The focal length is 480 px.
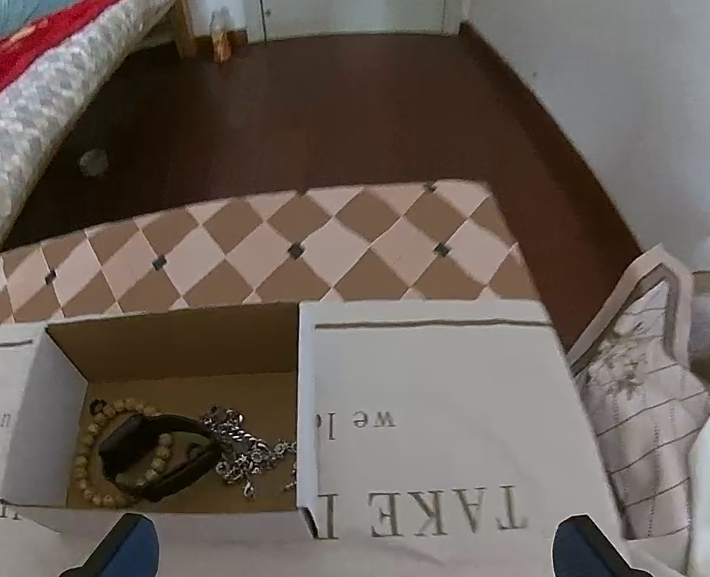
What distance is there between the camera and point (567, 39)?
1.132m

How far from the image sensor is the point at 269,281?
37.5 centimetres

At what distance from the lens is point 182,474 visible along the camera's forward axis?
25.2cm

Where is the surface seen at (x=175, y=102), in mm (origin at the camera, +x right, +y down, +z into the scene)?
(-648, -714, 1578)

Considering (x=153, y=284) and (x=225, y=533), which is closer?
(x=225, y=533)

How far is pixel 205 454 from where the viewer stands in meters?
0.263

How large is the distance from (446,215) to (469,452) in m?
0.224

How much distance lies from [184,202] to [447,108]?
874 millimetres

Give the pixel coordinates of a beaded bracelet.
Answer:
[93,433]

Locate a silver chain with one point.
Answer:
[247,453]

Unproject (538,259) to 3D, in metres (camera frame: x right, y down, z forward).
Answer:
(0.415, -0.078, 1.030)

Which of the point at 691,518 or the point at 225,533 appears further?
the point at 691,518

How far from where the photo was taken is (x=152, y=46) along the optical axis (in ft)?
6.208

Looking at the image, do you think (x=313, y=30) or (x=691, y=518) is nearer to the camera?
(x=691, y=518)

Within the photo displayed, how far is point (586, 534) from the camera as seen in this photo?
8.4cm

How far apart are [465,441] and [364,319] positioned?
0.116m

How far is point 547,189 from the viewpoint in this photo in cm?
120.1

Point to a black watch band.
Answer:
[155,457]

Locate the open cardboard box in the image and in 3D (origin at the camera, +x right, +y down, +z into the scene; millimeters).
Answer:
(174, 337), at (-114, 28, 285)

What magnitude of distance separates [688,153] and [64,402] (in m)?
1.033

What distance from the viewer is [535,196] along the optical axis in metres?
1.179
